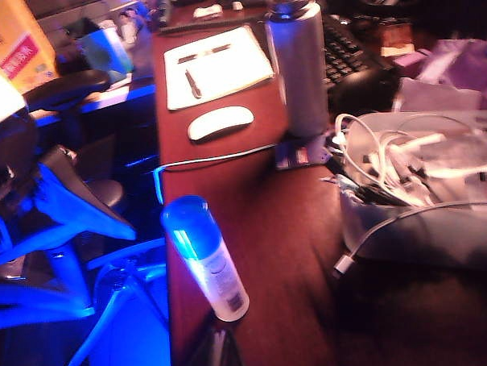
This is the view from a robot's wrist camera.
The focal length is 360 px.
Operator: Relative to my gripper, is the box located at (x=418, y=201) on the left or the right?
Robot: right
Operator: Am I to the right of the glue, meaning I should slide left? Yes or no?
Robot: yes
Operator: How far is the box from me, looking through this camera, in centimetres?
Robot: 34.6
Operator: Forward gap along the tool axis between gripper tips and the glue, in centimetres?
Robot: 16.5
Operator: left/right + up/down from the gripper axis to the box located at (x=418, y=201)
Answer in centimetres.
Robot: right 15.8 / down 10.6
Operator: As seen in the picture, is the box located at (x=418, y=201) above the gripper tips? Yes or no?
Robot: yes
